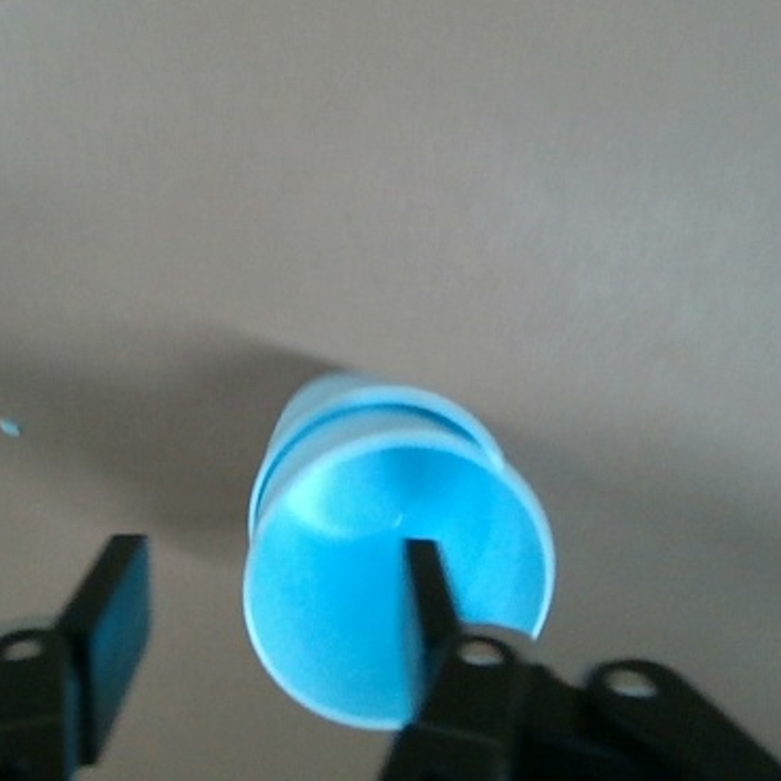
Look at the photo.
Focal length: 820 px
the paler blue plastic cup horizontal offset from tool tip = 1.1cm to the right
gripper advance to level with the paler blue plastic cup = 4.6cm
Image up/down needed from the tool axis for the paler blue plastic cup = down
